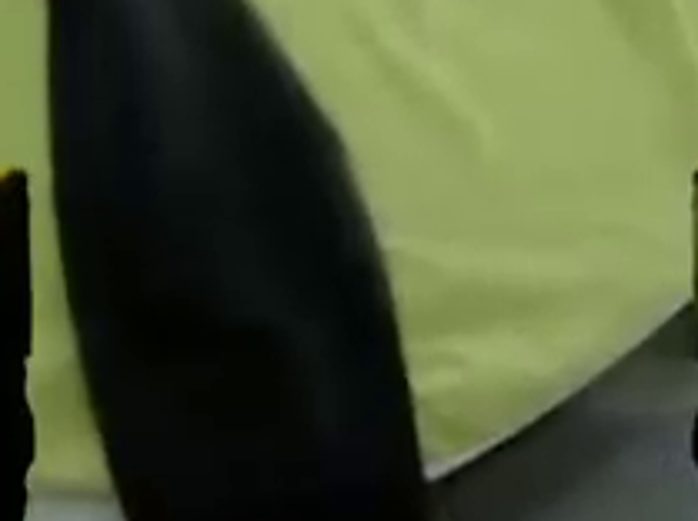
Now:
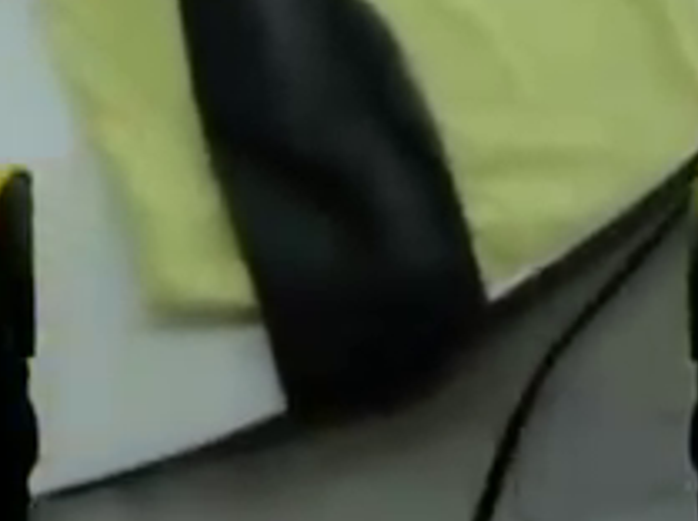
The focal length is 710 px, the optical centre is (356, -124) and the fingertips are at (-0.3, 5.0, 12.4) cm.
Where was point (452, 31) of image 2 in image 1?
[412, 116]
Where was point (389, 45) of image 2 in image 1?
[321, 135]
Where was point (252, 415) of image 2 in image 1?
out of view
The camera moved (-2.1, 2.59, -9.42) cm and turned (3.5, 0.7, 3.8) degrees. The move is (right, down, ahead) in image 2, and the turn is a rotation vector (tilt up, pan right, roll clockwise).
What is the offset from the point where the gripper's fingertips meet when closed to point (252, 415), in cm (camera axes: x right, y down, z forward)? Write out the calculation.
Same point in image 1: out of view, so can't triangulate
Depth by eye ≈ 19.0 cm
Right of the camera ≈ -3.6 cm
Down from the camera ≈ 18.6 cm
From the fingertips = (right, down, depth) − fingertips = (-3.6, 18.6, 19.0) − (-0.3, 5.0, 12.4) = (-3.3, 13.6, 6.6) cm
Between the fingers? no
